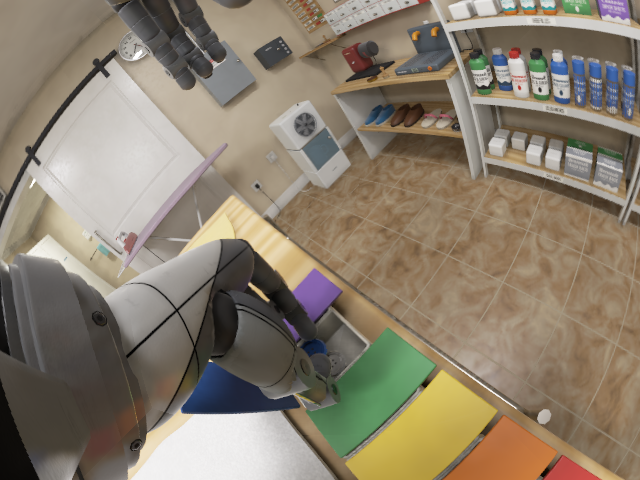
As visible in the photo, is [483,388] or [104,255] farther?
[104,255]

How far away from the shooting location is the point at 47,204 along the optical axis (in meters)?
2.290

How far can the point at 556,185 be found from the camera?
3.067 feet

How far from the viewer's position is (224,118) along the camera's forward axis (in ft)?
5.901

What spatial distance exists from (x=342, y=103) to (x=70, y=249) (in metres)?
4.771

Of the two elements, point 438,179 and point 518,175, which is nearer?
point 518,175

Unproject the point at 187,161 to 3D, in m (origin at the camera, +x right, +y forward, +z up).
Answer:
(-1.055, 1.720, 0.625)

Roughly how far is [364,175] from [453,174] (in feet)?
2.462

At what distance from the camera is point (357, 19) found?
47.10 inches

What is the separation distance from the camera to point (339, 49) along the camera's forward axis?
1732 millimetres

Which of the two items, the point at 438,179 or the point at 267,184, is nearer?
the point at 438,179

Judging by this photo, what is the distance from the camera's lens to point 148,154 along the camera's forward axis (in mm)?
1524

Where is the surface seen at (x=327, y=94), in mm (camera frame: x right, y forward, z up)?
(75, 2197, 1456)

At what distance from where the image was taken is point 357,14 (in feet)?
3.792

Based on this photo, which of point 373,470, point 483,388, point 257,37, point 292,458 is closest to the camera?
point 373,470

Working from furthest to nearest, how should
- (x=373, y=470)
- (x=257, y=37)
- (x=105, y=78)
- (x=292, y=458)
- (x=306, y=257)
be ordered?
(x=257, y=37), (x=105, y=78), (x=306, y=257), (x=292, y=458), (x=373, y=470)

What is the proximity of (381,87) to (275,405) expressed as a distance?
89.94 inches

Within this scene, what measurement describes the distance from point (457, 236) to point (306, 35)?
2.185 meters

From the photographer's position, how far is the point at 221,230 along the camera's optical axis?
1.648 ft

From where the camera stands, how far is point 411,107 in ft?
5.406

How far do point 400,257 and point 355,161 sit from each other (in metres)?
1.214

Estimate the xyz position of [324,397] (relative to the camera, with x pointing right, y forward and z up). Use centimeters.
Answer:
(0.3, 12.0, -8.8)

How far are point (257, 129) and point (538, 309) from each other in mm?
2303
